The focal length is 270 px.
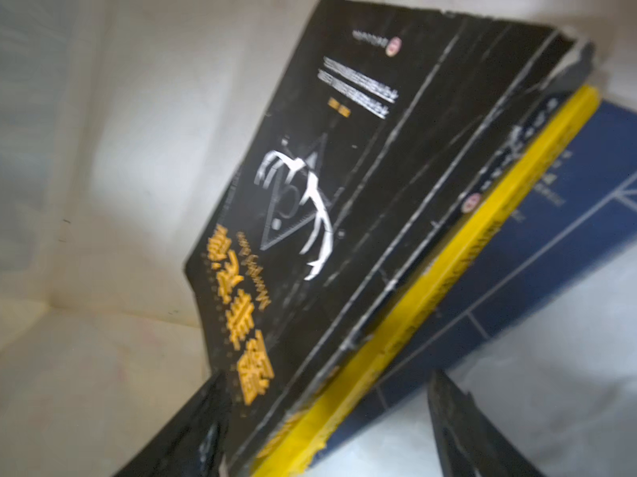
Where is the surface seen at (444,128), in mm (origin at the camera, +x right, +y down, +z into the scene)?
(40, -33, 85)

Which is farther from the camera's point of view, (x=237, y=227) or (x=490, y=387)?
(x=237, y=227)

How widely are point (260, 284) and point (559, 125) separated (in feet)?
0.423

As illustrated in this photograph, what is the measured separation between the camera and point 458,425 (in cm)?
7.0

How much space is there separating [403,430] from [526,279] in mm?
79

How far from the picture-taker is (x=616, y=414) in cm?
7.8

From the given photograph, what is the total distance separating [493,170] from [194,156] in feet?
0.640

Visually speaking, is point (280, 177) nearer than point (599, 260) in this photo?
No

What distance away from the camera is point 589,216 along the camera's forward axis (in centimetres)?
8.5

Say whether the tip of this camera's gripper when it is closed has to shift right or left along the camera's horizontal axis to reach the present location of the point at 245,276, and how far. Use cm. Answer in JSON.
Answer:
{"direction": "left", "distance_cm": 4.2}

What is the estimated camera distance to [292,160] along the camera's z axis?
0.140 meters

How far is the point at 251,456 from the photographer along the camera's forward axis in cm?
12.2

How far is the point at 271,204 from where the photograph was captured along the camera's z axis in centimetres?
14.7

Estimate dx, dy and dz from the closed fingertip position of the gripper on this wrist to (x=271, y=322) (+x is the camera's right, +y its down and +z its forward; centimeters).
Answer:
(-2.4, -1.1, 3.3)

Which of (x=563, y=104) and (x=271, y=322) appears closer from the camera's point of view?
(x=563, y=104)

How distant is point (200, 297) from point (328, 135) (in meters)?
0.134

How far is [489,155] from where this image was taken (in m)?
0.075

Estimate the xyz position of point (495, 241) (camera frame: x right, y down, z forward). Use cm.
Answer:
(6.7, 0.1, 10.1)

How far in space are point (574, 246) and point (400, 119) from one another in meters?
0.069

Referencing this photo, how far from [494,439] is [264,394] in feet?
0.296

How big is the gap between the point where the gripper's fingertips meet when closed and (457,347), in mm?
53

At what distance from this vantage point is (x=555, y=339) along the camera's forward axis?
8.8 cm

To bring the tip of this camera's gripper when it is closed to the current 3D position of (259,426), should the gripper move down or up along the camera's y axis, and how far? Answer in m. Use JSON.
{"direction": "down", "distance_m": 0.030}

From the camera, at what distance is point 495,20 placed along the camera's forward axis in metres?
0.079

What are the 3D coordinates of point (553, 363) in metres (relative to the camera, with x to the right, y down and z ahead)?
(0.076, 0.038, 0.087)

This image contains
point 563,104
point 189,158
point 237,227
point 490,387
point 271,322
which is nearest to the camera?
point 563,104

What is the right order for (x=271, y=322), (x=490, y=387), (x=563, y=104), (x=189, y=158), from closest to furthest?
1. (x=563, y=104)
2. (x=490, y=387)
3. (x=271, y=322)
4. (x=189, y=158)
